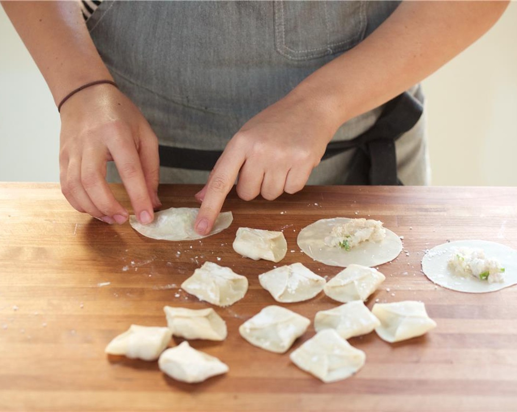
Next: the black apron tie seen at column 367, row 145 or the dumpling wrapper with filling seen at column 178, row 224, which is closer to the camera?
dumpling wrapper with filling

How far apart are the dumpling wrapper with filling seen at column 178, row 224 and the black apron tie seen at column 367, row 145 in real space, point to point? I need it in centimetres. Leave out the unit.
23.5

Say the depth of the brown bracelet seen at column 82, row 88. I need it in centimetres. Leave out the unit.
83.6

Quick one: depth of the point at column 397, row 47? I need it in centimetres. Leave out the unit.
84.7

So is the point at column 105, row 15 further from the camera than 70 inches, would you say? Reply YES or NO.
NO

